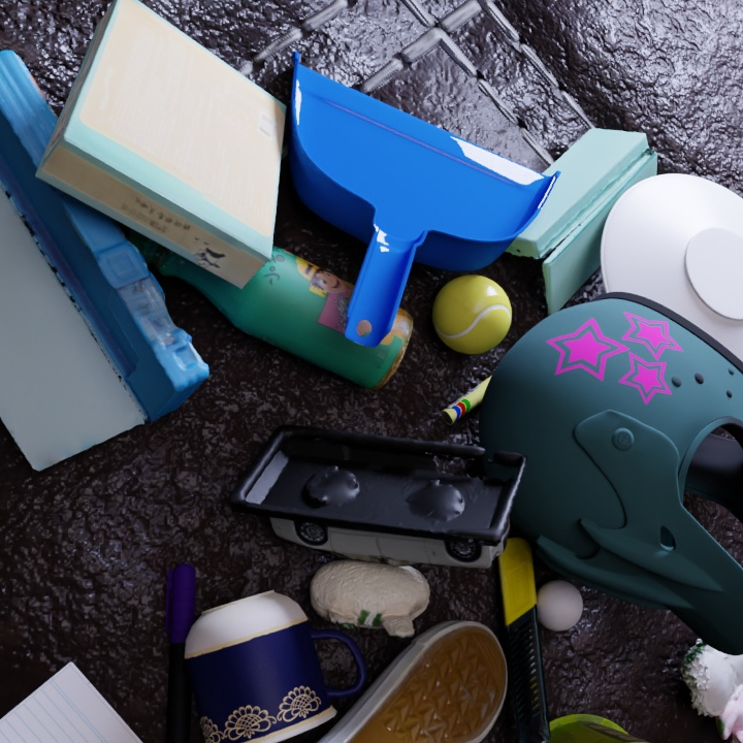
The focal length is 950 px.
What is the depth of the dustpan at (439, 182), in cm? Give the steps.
Endpoints: (294, 54), (558, 177)
Physical size ≈ 22.7 cm
Apparent size = √((558 - 294)² + (177 - 54)²) = 291 px
Distance = focal length × physical size / apparent size = 950 × 22.7 / 291 = 74.1 cm
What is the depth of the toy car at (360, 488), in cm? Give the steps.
Endpoints: (235, 486), (509, 517)
Physical size ≈ 19.5 cm
Apparent size = √((509 - 235)² + (517 - 486)²) = 276 px
Distance = focal length × physical size / apparent size = 950 × 19.5 / 276 = 67.1 cm
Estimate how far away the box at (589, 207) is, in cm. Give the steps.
Endpoints: (647, 140), (546, 307)
Physical size ≈ 18.1 cm
Apparent size = √((647 - 546)² + (307 - 140)²) = 195 px
Distance = focal length × physical size / apparent size = 950 × 18.1 / 195 = 88.2 cm
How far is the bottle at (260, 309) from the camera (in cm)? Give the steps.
Endpoints: (127, 233), (398, 368)
Physical size ≈ 22.3 cm
Apparent size = √((398 - 127)² + (368 - 233)²) = 303 px
Distance = focal length × physical size / apparent size = 950 × 22.3 / 303 = 69.9 cm
